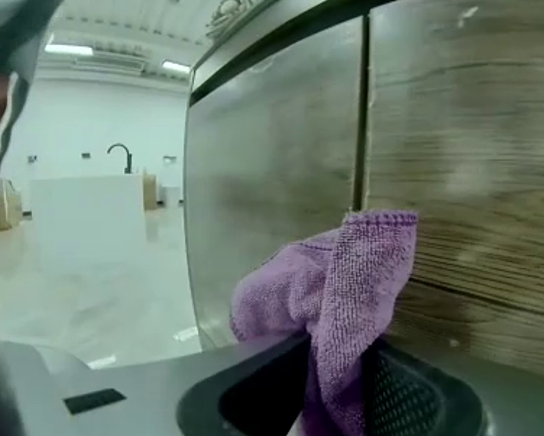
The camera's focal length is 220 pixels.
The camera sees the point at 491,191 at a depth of 7.6 centimeters.
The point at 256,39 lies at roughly 23.0 centimeters from the camera.
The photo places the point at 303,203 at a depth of 18.8 centimeters.
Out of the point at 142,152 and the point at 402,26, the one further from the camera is the point at 142,152.
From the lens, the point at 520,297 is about 6.3 centimeters away.
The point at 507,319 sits 6.8 centimeters from the camera.
